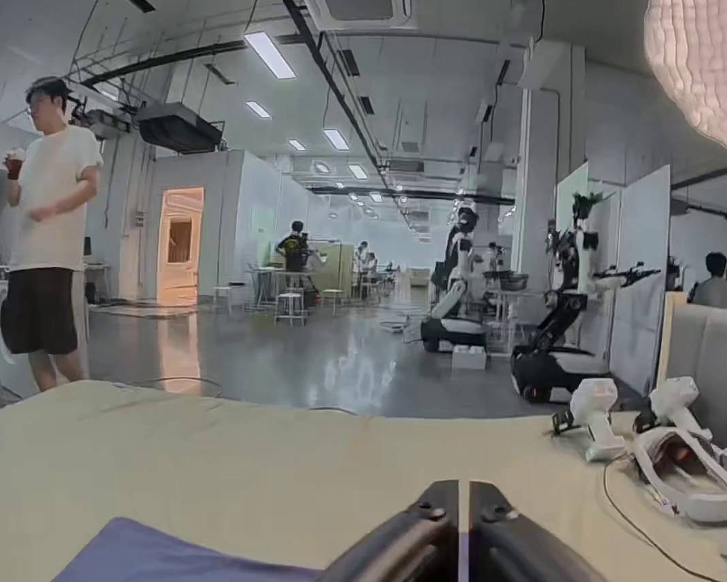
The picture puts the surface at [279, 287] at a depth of 6.64 m.
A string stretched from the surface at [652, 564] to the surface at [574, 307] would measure 2.33 m.
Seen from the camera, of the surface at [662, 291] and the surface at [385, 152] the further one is the surface at [385, 152].
